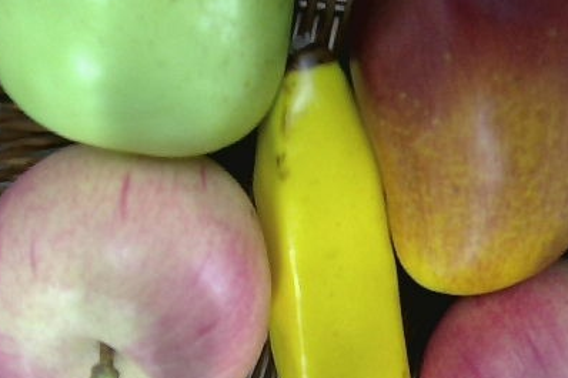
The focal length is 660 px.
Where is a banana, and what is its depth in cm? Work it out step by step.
Location: (336, 333)
Opposite edges: (273, 305), (396, 282)
Apparent span = √((396 − 273)² + (305 − 282)²) = 125 px
Physical span ≈ 3.1 cm
Depth = focal length × physical span / apparent span = 660 × 3.1 / 125 = 16.4 cm
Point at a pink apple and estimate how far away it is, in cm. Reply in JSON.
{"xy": [117, 290], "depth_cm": 13.8}
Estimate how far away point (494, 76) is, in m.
0.134
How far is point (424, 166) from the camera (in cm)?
14.7
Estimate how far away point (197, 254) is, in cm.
14.2
